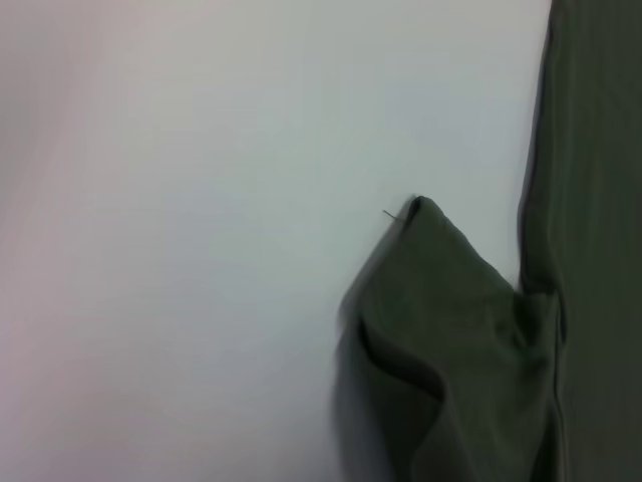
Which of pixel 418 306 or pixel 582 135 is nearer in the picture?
pixel 418 306

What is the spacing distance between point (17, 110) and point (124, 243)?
0.044 meters

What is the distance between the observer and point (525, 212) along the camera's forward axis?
309 mm

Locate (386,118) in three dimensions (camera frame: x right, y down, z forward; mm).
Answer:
(30, -52, 252)

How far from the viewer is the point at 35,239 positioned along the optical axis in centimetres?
16.1

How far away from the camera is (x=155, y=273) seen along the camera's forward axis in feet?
0.595

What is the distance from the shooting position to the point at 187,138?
0.195 m

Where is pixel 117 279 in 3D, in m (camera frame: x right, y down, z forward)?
(-0.055, 0.010, 0.174)

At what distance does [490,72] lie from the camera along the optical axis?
0.310 meters

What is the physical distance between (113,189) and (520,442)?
0.631 feet

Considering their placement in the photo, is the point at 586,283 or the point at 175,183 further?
the point at 586,283

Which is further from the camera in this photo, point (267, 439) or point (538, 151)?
point (538, 151)

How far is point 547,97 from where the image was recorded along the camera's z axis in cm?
33.5

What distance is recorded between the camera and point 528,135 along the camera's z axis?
325 mm

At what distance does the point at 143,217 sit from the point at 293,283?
0.059 metres

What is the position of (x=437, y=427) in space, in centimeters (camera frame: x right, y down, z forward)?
(4.6, 6.8, 23.0)

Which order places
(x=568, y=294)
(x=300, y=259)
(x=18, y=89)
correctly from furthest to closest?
(x=568, y=294) → (x=300, y=259) → (x=18, y=89)

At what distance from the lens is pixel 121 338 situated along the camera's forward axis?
0.563 feet

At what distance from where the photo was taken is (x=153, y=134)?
0.616 feet

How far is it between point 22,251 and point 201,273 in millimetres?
52

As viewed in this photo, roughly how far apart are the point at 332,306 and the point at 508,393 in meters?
0.093

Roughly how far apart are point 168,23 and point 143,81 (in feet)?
0.076

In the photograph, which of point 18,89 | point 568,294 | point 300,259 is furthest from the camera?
point 568,294
